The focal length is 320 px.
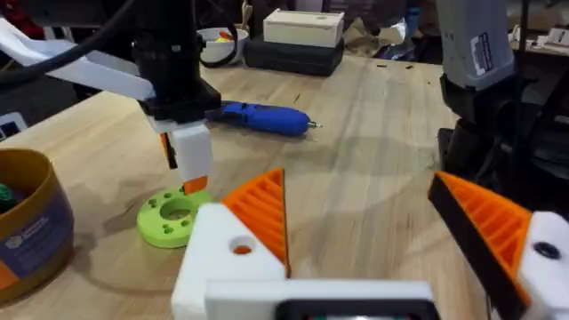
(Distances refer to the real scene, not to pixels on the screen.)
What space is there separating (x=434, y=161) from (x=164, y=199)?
0.398 m

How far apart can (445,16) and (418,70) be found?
0.507 meters

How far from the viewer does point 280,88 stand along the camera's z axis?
0.737m

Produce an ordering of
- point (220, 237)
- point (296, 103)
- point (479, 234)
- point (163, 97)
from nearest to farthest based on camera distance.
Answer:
point (220, 237) → point (479, 234) → point (163, 97) → point (296, 103)

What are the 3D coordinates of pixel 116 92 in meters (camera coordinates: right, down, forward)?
(-0.143, -0.062, 0.280)

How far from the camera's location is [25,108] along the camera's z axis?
2766 mm

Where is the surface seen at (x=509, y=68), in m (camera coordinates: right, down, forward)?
(0.262, -0.109, 0.372)

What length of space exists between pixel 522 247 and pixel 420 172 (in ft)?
1.147

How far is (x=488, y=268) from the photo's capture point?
0.162 meters

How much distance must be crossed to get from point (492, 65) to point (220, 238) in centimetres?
38.3

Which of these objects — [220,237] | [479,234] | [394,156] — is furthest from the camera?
[394,156]

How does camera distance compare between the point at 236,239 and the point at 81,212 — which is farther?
the point at 81,212

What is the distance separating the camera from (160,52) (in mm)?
282

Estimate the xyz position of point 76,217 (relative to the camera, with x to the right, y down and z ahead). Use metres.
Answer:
(-0.253, 0.066, 0.400)

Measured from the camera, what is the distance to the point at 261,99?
687 mm

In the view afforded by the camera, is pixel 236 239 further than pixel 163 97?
No

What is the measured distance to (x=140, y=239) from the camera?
0.369 metres

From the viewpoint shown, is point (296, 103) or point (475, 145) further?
point (296, 103)

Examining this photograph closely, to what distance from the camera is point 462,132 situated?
429 millimetres

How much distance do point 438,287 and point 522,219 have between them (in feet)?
0.637

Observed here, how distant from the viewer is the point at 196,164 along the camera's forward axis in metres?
0.340

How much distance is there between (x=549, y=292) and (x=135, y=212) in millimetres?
401

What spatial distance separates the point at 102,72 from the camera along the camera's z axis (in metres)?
0.266
